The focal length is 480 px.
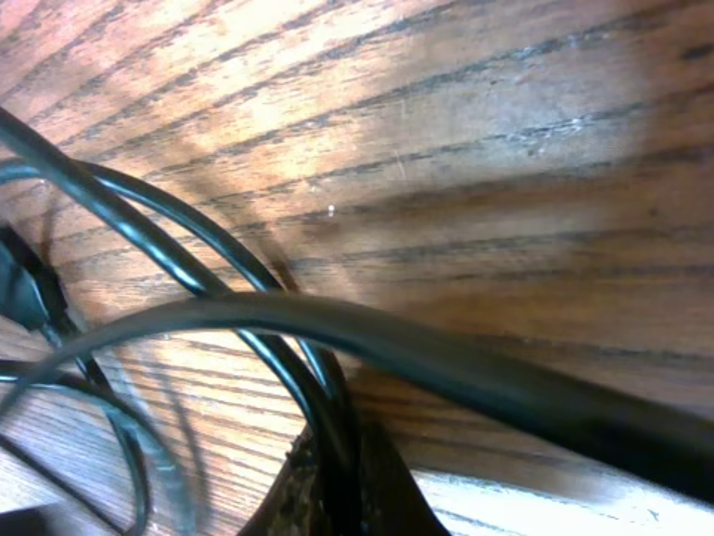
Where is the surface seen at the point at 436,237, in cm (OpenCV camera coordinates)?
(1.2, -0.5, 7.4)

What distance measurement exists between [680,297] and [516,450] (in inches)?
1.46

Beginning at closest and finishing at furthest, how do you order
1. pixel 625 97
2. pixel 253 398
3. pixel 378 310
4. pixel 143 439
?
1. pixel 625 97
2. pixel 378 310
3. pixel 253 398
4. pixel 143 439

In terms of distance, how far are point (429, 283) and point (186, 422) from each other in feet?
0.280

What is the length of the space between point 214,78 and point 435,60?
0.039m

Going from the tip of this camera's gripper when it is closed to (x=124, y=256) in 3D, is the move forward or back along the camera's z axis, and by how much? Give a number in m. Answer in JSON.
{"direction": "forward", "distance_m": 0.018}

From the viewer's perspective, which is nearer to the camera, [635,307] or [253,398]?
[635,307]

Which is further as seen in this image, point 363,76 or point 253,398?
point 253,398

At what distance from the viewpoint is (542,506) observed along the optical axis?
8.4 cm

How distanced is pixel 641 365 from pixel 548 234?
0.023 meters

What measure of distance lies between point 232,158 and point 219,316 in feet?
0.092

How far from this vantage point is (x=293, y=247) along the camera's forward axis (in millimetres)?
88

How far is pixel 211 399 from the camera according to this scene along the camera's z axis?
0.388 feet

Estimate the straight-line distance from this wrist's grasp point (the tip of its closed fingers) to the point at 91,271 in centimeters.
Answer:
8.0

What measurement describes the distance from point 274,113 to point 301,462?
55mm

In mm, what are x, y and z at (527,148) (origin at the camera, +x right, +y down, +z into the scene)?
(22, -16, 63)

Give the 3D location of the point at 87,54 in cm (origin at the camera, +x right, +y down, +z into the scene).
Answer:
(-5.3, -4.2, 9.4)

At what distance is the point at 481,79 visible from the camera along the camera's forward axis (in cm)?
6.2

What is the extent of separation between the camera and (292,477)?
0.068 m

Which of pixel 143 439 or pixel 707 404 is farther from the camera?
pixel 143 439

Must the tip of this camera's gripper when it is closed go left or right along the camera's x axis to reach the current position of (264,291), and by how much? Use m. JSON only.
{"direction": "left", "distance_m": 0.017}

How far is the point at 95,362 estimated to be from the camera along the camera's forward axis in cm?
13.6

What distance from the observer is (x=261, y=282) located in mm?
89

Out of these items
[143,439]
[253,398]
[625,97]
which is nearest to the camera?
[625,97]

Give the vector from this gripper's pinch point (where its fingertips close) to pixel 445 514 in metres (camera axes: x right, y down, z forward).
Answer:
(0.018, 0.014, 0.001)

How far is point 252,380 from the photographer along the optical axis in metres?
0.108

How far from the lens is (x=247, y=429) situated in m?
0.116
